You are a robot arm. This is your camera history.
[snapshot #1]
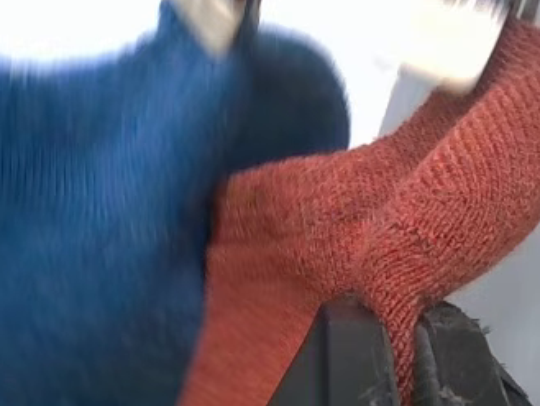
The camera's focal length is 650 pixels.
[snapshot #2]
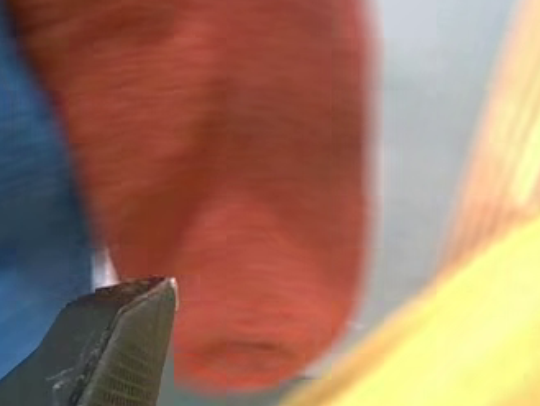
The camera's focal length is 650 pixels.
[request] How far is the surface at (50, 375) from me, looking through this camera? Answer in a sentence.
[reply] The surface at (50, 375) lies at roughly 2.7 inches from the camera.
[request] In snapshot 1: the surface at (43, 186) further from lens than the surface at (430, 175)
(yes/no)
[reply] yes
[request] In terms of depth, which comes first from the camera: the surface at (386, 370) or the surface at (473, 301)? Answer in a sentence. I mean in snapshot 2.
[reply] Between the surface at (386, 370) and the surface at (473, 301), the one closer to the camera is the surface at (386, 370).
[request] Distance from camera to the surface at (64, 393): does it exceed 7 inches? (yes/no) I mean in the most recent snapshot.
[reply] no
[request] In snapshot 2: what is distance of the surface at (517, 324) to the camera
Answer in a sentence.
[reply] Measured from the camera, the surface at (517, 324) is 10.8 inches away.
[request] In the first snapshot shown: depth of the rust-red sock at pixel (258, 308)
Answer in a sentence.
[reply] The z-distance from the camera to the rust-red sock at pixel (258, 308) is 4.4 inches.
